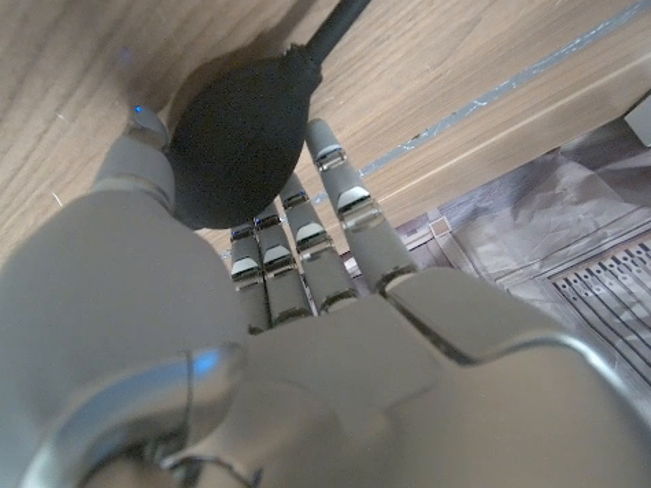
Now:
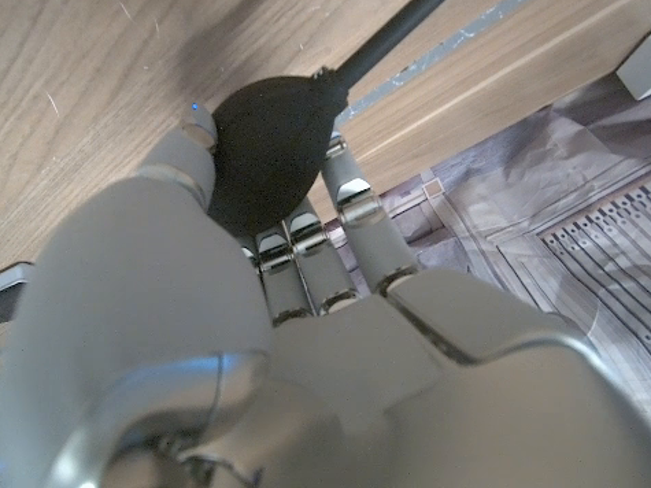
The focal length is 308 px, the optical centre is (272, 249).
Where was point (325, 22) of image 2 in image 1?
[339, 108]
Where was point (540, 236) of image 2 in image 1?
[552, 280]
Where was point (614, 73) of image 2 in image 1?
[622, 119]
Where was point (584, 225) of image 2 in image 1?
[597, 272]
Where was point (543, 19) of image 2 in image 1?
[555, 84]
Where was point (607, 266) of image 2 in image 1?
[624, 315]
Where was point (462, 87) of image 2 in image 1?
[472, 143]
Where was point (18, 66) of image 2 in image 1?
[22, 174]
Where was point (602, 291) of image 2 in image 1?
[619, 342]
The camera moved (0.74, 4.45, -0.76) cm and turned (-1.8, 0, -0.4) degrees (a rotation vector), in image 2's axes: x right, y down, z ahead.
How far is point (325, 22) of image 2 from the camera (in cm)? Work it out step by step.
Match in image 1: (339, 108)
Lens distortion: small, but non-square pixels can throw off triangulation
Depth by eye ≈ 18.4 cm
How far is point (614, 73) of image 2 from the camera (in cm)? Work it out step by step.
Match in image 1: (622, 119)
Lens distortion: small, but non-square pixels can throw off triangulation
Depth by eye ≈ 39.1 cm
